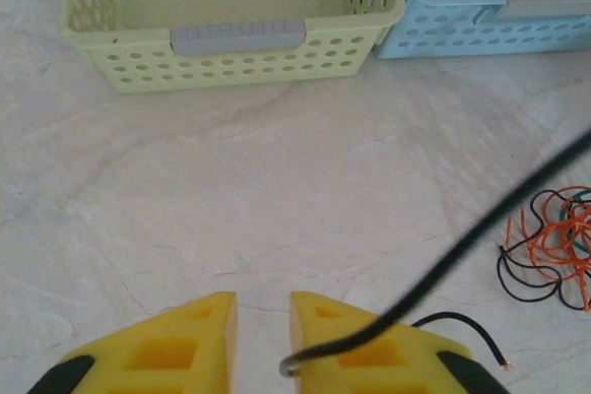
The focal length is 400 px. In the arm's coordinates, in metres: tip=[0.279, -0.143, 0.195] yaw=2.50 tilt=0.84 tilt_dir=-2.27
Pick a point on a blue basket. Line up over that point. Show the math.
Blue basket: at (495, 8)
Spot straight below the gripper: (242, 319)
Offset right in the image ≈ 0.158 m
Offset up in the image ≈ 0.186 m
Image right, in the arm's axes = (cos(yaw), sin(yaw)) = (cos(2.50), sin(2.50)) = (-0.801, 0.598)
Image up, in the arm's axes = (-sin(yaw), cos(yaw)) = (-0.598, -0.801)
Move = offset right · image right + offset up · image up = 0.158 · (-0.801, 0.598) + 0.186 · (-0.598, -0.801) = (-0.238, -0.055) m
New position = tip + move = (0.279, -0.143) + (-0.238, -0.055) = (0.041, -0.198) m
Distance to move = √((-0.238)² + (-0.055)²) = 0.244 m
Lined up to begin with (within 0.02 m)? 0.244 ≥ 0.02, so no
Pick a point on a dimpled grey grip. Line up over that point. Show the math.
Dimpled grey grip: at (282, 34)
Spot straight below the gripper: (242, 319)
Offset right in the image ≈ 0.019 m
Offset up in the image ≈ 0.154 m
Image right, in the arm's axes = (cos(yaw), sin(yaw)) = (cos(2.50), sin(2.50)) = (-0.801, 0.598)
Image up, in the arm's axes = (-sin(yaw), cos(yaw)) = (-0.598, -0.801)
Move = offset right · image right + offset up · image up = 0.019 · (-0.801, 0.598) + 0.154 · (-0.598, -0.801) = (-0.107, -0.112) m
New position = tip + move = (0.279, -0.143) + (-0.107, -0.112) = (0.172, -0.255) m
Distance to move = √((-0.107)² + (-0.112)²) = 0.155 m
Lined up to begin with (within 0.02 m)? 0.155 ≥ 0.02, so no
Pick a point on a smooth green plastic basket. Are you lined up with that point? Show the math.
Smooth green plastic basket: at (179, 2)
Spot straight below the gripper: (242, 319)
Offset right in the image ≈ -0.057 m
Offset up in the image ≈ 0.248 m
Image right, in the arm's axes = (cos(yaw), sin(yaw)) = (cos(2.50), sin(2.50)) = (-0.801, 0.598)
Image up, in the arm's axes = (-sin(yaw), cos(yaw)) = (-0.598, -0.801)
Move = offset right · image right + offset up · image up = -0.057 · (-0.801, 0.598) + 0.248 · (-0.598, -0.801) = (-0.103, -0.233) m
New position = tip + move = (0.279, -0.143) + (-0.103, -0.233) = (0.176, -0.376) m
Distance to move = √((-0.103)² + (-0.233)²) = 0.255 m
Lined up (within 0.02 m)? 0.255 ≥ 0.02, so no
